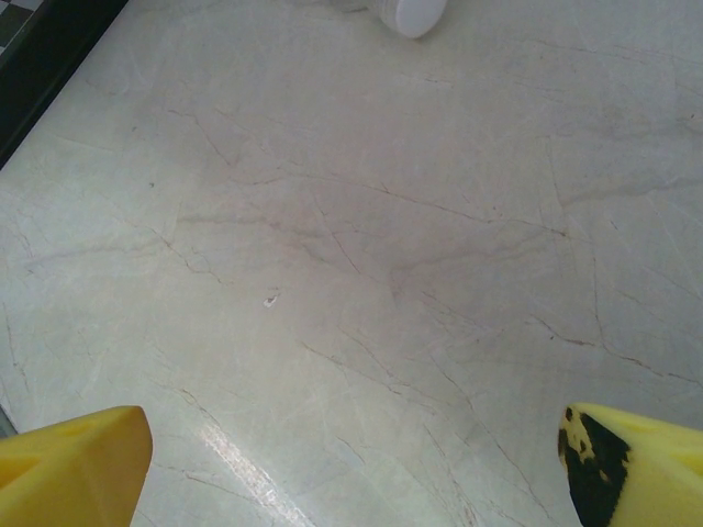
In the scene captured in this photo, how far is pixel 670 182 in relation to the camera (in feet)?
0.680

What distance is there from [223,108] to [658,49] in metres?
0.270

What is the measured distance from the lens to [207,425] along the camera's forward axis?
0.769 feet

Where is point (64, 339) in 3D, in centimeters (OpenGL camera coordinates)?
(-18.7, -4.9, -28.3)

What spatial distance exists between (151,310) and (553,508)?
24.0 centimetres

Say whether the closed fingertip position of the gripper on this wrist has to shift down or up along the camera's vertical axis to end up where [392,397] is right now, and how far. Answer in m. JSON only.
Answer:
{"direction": "down", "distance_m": 0.030}

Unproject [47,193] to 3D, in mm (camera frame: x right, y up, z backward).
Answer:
(-235, 56, -337)

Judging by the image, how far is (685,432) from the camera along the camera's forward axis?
0.246ft

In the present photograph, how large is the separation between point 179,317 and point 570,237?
0.223m

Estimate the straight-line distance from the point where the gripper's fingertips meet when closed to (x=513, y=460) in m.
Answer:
0.130

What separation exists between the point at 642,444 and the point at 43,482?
0.094m

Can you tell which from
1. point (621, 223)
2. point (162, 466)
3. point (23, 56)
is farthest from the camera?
point (23, 56)

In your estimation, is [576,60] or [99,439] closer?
[99,439]

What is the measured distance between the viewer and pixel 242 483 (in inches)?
8.60

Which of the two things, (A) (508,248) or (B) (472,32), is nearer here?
(A) (508,248)

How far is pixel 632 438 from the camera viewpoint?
0.072 meters

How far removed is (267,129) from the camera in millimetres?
293

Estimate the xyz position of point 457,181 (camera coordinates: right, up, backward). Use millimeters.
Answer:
(62, 46, -240)

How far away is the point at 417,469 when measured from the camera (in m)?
0.198

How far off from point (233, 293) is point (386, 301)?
93mm

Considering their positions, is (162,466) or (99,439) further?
(162,466)

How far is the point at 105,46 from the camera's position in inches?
14.98

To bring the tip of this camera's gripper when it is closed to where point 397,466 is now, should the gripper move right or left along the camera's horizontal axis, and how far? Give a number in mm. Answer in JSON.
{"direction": "right", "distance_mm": 22}

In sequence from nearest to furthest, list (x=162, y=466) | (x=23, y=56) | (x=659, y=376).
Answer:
(x=659, y=376)
(x=162, y=466)
(x=23, y=56)

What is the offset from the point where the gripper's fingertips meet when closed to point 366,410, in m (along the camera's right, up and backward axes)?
(0.008, -0.037, -0.120)

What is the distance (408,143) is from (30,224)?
29.3cm

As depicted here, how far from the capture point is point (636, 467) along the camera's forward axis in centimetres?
6.9
